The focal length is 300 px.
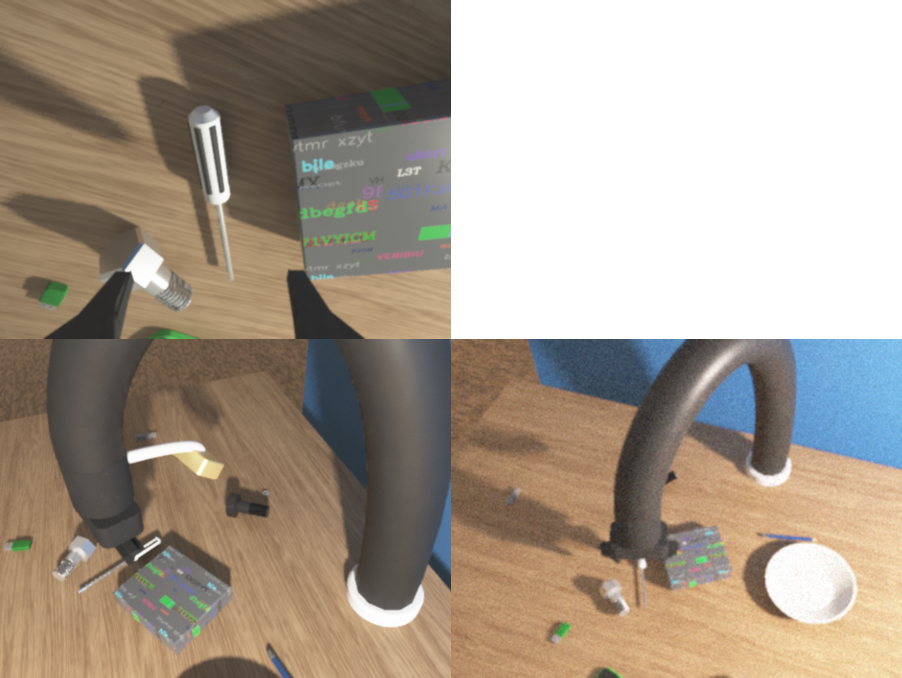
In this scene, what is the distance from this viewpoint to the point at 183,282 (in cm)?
20.6

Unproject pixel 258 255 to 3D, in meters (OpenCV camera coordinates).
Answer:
(0.023, 0.057, 0.202)

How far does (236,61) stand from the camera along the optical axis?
119 millimetres

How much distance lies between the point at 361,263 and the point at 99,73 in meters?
0.156

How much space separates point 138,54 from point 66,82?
3.5 cm

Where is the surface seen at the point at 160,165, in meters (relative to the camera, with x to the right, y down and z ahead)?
(-0.033, -0.002, 0.157)

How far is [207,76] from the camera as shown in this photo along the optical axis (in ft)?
0.408

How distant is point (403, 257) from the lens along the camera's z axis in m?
0.152

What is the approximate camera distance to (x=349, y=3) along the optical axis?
103 millimetres

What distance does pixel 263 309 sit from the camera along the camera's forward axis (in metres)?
0.251

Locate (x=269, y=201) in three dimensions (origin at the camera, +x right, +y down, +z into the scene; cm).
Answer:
(2.5, 1.8, 16.8)

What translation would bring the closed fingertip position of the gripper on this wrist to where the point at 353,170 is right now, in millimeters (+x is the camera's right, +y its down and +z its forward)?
(58, -47, -20)

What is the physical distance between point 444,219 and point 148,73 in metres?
0.146

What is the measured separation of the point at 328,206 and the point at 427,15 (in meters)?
0.081

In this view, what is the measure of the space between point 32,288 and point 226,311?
0.511ft

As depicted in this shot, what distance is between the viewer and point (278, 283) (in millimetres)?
224

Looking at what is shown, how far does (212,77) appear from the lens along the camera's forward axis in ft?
0.408

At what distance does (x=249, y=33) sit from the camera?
0.112m

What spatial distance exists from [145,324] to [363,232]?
0.743 feet
